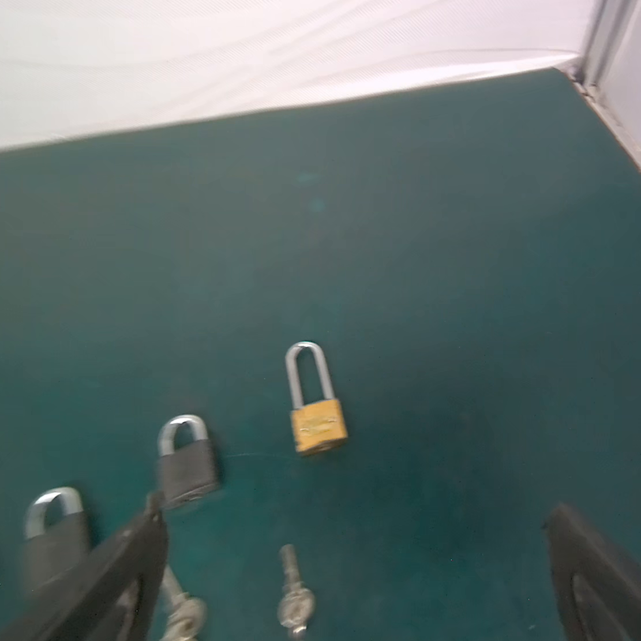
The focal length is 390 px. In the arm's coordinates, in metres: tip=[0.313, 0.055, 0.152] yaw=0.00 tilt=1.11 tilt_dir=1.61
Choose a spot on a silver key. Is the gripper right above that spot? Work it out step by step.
Silver key: at (296, 604)
Going straight down, the gripper lands at: (379, 576)
Error right in the picture ≈ -0.043 m
Error up in the picture ≈ -0.010 m
Picture right, in the arm's axes = (cos(yaw), sin(yaw)) = (cos(0.00), sin(0.00)) = (1.000, 0.000)
Picture up, in the arm's axes = (-sin(yaw), cos(yaw)) = (0.000, 1.000)
Move = error right × picture right + error up × picture up = -0.043 × (1.000, 0.000) + (-0.010) × (0.000, 1.000) = (-0.043, -0.010) m
Goal = tip + move = (0.313, 0.055) + (-0.043, -0.010) = (0.270, 0.045) m
Distance to move = √((-0.043)² + (-0.010)²) = 0.044 m
Lined up (within 0.02 m)? 0.044 ≥ 0.02, so no
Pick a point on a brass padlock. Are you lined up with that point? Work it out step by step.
Brass padlock: at (315, 420)
Going straight down, the gripper lands at: (379, 576)
Error right in the picture ≈ -0.035 m
Error up in the picture ≈ 0.077 m
Picture right, in the arm's axes = (cos(yaw), sin(yaw)) = (cos(0.00), sin(0.00)) = (1.000, 0.000)
Picture up, in the arm's axes = (-sin(yaw), cos(yaw)) = (0.000, 1.000)
Move = error right × picture right + error up × picture up = -0.035 × (1.000, 0.000) + 0.077 × (0.000, 1.000) = (-0.035, 0.077) m
Goal = tip + move = (0.313, 0.055) + (-0.035, 0.077) = (0.278, 0.132) m
Distance to move = √((-0.035)² + 0.077²) = 0.085 m
Lined up (within 0.02 m)? 0.085 ≥ 0.02, so no
